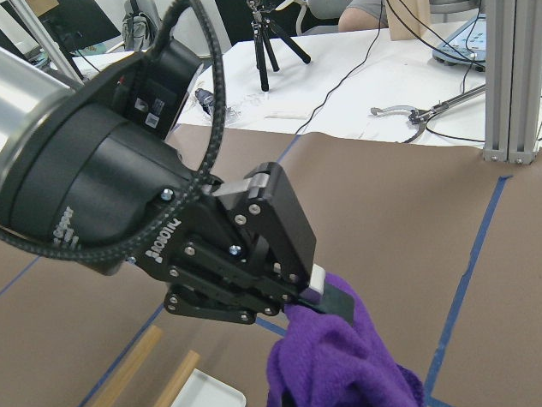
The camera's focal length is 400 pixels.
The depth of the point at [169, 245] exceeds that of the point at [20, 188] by 3.0 centimeters.
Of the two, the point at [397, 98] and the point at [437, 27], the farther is the point at [437, 27].
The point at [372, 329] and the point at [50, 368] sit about 60.6 centimeters from each other.
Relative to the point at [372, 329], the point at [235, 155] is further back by 66.1 centimeters.
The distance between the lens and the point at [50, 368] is 62.7 centimeters.
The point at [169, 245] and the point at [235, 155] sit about 69.4 centimeters from each other.
